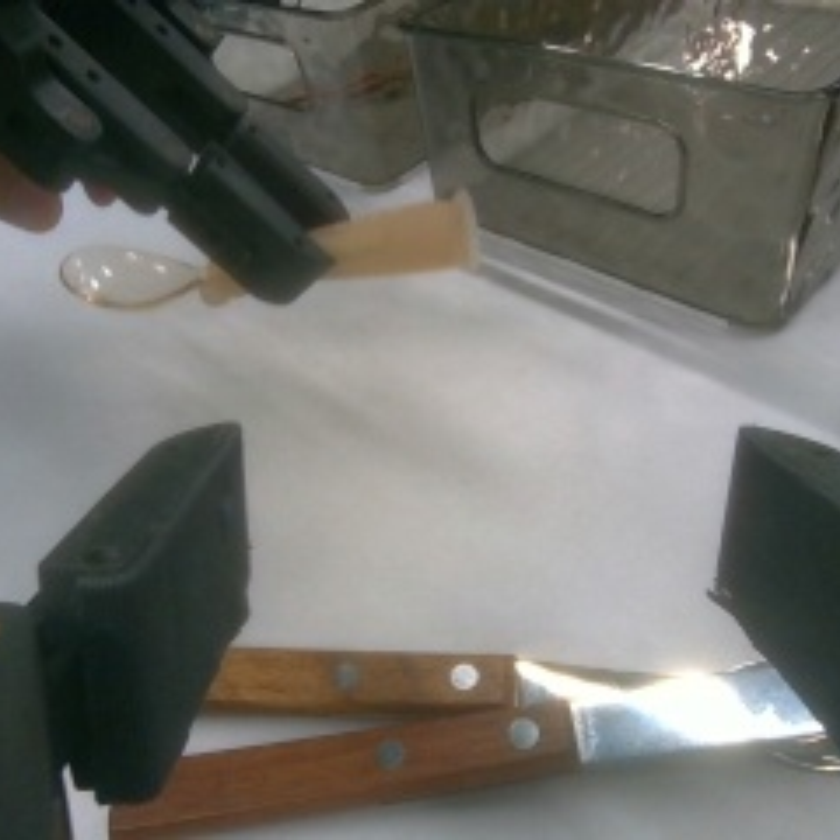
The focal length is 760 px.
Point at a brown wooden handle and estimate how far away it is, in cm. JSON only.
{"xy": [271, 680], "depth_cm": 17.0}
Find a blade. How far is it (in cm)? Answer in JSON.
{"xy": [642, 715], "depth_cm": 14.9}
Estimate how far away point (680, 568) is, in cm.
18.6
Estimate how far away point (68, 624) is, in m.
0.066
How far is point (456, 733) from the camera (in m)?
0.151
